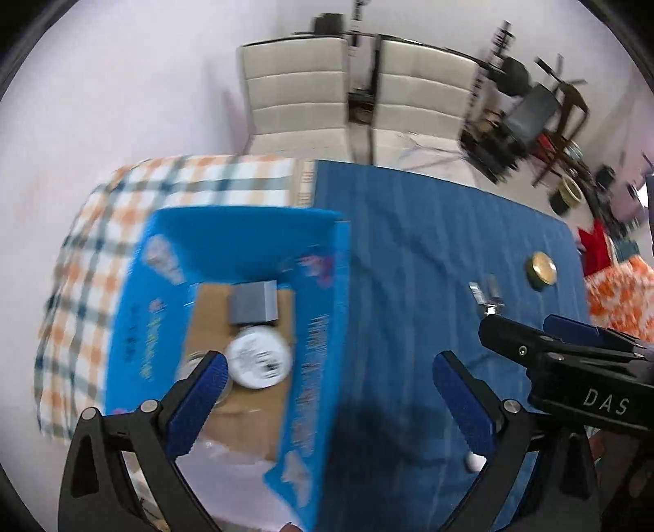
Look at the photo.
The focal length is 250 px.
the surface at column 213, row 89–the surface at column 394, row 176 distance: 87 cm
depth to the surface at column 213, row 89: 71 cm
depth of the surface at column 329, row 213: 25 cm
the surface at column 397, row 281 z-depth: 34 cm
the surface at column 394, row 176 camera depth: 41 cm
the surface at column 484, row 410 or the surface at column 417, row 379 farther away: the surface at column 417, row 379
the surface at column 397, row 281 → the surface at column 417, row 379 length: 14 cm
camera-to-surface at column 449, row 371 distance: 9 cm
